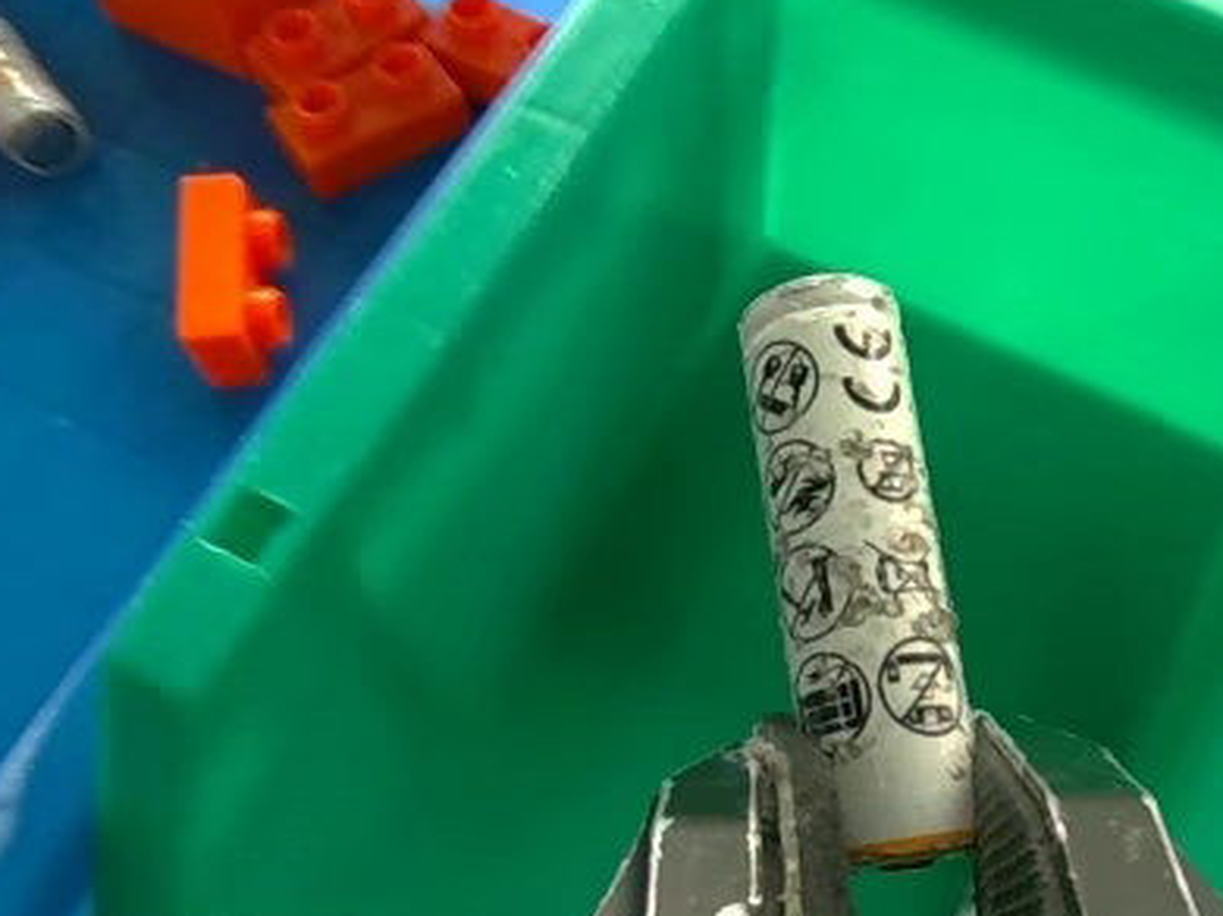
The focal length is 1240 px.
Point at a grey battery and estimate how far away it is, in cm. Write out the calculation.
Pixel: (863, 591)
Edges: (780, 583), (937, 555)
Size in pixels = √((937 − 780)² + (583 − 555)²) = 159 px
True size ≈ 1.3 cm
Distance from the camera = focal length × true size ÷ size in pixels = 1240 × 1.3 ÷ 159 = 10.1 cm
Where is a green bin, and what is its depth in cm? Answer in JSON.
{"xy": [1183, 230], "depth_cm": 17.1}
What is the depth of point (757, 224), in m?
0.207
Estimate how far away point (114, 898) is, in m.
0.125
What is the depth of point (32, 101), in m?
0.208
